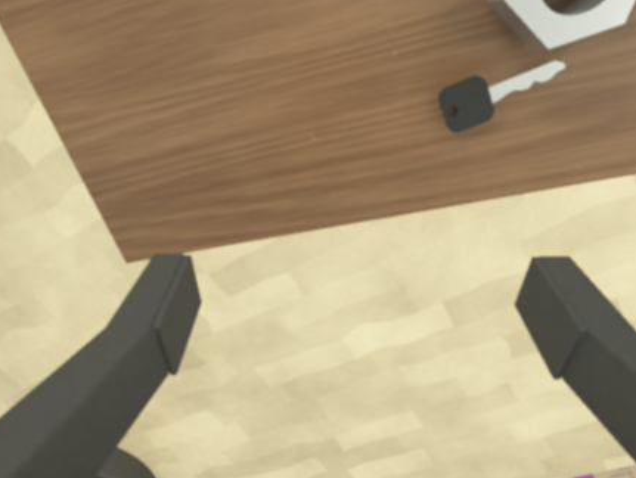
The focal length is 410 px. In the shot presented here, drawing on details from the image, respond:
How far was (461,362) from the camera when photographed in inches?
9.02

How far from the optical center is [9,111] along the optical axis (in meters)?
0.179

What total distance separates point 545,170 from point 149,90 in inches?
6.73

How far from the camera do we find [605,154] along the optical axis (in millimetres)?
166

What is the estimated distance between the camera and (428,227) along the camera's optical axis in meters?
0.190

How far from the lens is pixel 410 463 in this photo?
0.278m

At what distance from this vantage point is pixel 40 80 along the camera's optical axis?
0.561 ft

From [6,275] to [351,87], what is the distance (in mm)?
215

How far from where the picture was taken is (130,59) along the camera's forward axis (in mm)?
163

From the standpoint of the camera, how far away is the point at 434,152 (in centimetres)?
17.2

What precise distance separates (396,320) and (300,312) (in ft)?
0.169

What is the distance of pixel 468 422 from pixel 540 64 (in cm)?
20.5

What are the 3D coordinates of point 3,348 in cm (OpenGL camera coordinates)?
(-19.8, -6.9, -25.8)

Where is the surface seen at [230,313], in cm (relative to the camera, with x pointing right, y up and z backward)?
(-4.8, -4.1, -22.7)
